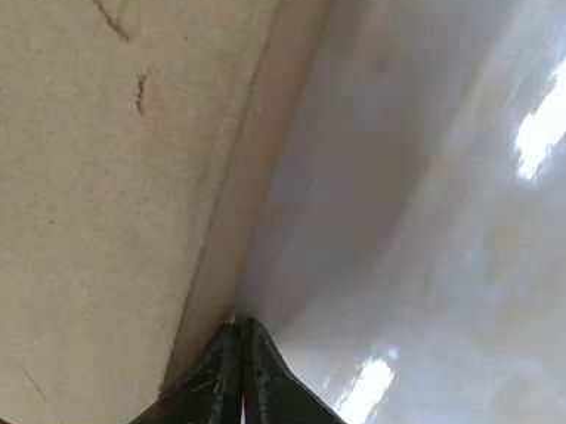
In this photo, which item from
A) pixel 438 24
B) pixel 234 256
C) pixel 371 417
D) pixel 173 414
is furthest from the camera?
pixel 371 417

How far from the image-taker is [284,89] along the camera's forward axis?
11.5cm

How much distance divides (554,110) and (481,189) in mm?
20

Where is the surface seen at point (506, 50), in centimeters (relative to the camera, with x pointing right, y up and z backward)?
(4.0, 2.9, -10.9)

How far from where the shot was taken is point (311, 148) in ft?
0.41

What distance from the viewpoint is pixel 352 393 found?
0.498 feet

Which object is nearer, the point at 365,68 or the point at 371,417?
the point at 365,68

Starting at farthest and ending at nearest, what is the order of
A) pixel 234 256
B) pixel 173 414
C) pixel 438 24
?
pixel 234 256, pixel 438 24, pixel 173 414

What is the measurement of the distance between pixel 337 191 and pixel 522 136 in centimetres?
3.8

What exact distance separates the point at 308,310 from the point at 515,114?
0.07 metres

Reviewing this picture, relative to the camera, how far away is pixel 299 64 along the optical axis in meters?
0.11

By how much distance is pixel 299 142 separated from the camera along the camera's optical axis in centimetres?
12.5

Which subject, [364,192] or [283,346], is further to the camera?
[283,346]

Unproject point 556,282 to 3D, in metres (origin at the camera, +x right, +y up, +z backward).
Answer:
(0.059, -0.015, -0.126)

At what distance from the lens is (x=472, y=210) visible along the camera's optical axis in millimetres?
123

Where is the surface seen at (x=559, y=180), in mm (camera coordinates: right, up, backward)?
(54, 6, -117)

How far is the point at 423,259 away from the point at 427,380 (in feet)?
0.12

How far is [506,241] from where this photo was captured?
0.408ft

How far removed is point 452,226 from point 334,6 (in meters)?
0.05

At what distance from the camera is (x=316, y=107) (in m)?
0.12

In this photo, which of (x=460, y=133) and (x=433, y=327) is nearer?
(x=460, y=133)

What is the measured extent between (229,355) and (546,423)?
84mm

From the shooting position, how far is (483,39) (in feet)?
0.36
